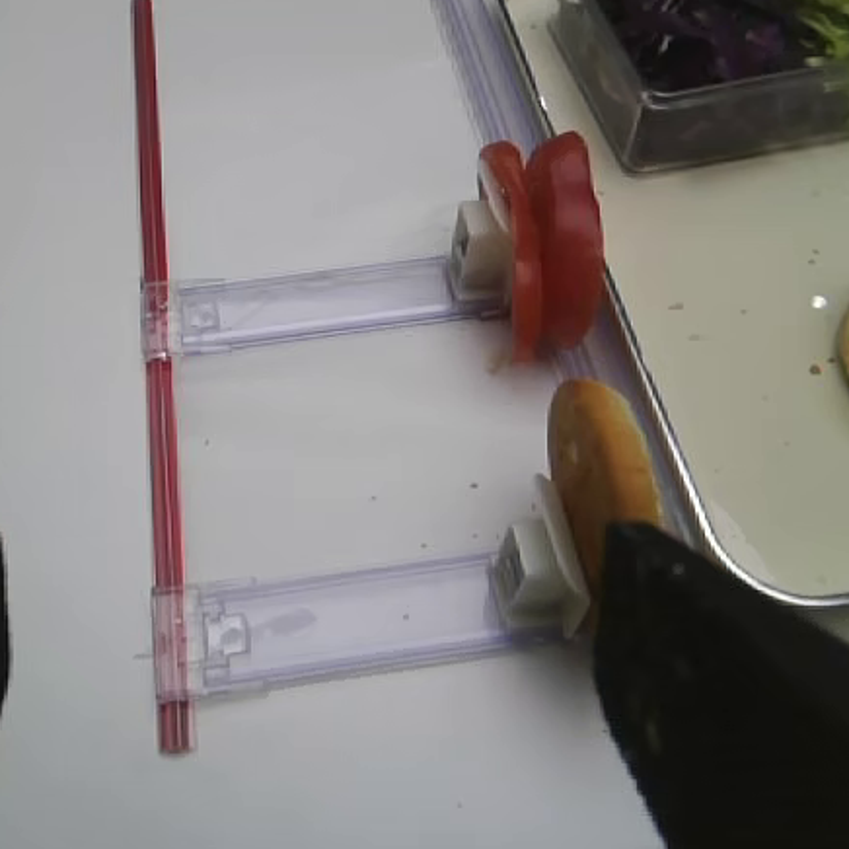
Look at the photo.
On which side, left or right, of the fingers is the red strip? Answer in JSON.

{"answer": "left"}

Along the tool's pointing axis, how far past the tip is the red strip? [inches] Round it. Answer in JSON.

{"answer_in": 9}

